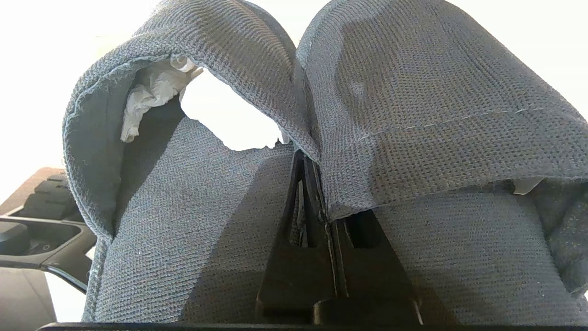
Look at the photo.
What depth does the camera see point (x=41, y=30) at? 0.422 m.
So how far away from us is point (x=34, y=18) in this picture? 0.417 m.
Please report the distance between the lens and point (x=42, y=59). 0.434 m.
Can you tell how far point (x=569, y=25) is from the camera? 0.394 m.
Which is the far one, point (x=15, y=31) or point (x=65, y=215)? Point (x=15, y=31).
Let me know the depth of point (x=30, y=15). 0.417 m.
